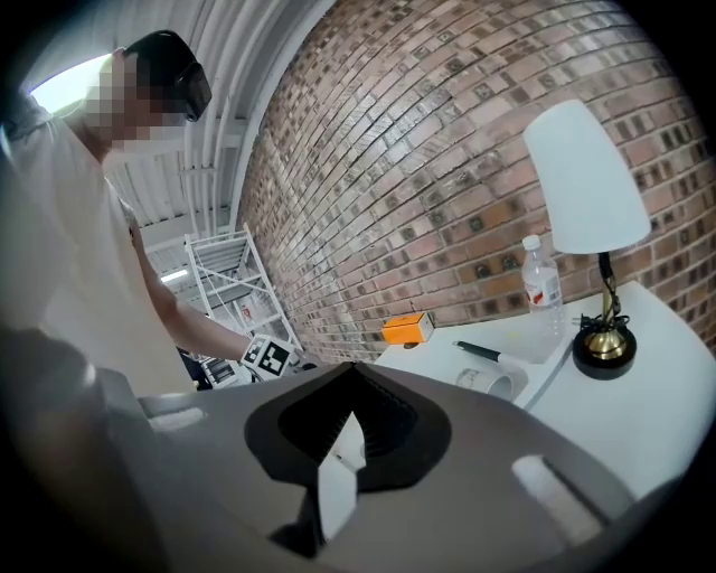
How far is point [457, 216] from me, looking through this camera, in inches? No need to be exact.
16 inches
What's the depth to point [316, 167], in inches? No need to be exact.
28 inches
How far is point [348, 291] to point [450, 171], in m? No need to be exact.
0.63 metres
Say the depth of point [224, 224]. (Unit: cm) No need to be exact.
196 centimetres
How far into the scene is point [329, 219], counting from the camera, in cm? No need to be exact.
75 centimetres
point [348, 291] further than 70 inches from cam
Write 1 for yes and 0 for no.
0
